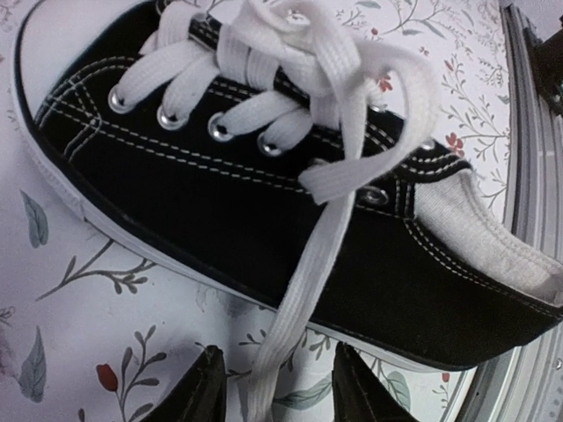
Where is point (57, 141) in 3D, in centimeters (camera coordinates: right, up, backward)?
(-7.0, 2.0, -7.5)

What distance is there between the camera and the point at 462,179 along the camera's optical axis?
0.285ft

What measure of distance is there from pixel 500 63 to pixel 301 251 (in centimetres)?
31.8

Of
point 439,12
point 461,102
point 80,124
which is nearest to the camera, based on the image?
point 80,124

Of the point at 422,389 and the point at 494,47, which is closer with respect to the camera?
the point at 422,389

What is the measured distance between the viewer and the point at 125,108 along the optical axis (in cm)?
7.9

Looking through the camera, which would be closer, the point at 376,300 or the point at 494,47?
the point at 376,300

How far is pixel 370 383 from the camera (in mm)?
67

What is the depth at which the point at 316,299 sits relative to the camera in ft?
0.263

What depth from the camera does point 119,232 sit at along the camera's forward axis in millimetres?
84

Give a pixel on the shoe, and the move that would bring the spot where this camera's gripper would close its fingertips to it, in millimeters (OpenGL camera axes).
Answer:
(220, 202), offset (-18, 53, 6)

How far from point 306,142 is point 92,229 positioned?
85 millimetres

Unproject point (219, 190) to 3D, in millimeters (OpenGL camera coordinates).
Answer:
(-18, 5, -89)

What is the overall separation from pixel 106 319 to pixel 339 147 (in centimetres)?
9.9

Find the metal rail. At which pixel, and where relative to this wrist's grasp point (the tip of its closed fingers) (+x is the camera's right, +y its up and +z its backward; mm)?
(528, 202), offset (197, 55, -87)

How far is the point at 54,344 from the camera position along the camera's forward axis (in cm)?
8.3

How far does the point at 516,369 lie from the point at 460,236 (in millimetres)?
143

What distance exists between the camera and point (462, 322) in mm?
93

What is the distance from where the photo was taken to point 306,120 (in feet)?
0.263
